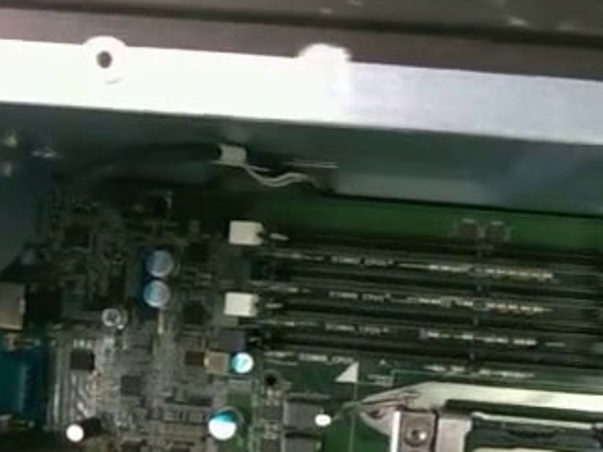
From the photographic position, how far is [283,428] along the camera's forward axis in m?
0.223

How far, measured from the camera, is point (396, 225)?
224mm

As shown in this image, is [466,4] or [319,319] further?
[319,319]

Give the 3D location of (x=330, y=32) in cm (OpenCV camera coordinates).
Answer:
(0.3, -2.0, 7.9)

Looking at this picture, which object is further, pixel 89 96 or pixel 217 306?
pixel 217 306

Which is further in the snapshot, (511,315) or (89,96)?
(511,315)

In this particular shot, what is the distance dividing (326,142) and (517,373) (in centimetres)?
9.8

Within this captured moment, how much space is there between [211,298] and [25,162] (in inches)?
2.83

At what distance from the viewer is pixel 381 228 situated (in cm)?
22.4

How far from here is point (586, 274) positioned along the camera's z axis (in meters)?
0.217

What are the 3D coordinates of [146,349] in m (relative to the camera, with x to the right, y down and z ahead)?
(-0.047, 0.038, 0.229)

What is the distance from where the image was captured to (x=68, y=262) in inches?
9.18

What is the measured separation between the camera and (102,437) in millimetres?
229

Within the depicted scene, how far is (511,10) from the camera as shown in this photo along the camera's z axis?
7.6cm

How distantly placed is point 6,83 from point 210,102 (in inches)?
0.86

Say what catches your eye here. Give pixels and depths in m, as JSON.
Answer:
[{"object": "socket", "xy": [496, 434], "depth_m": 0.213}]

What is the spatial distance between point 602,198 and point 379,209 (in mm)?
64

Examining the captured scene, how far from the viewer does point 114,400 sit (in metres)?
0.229
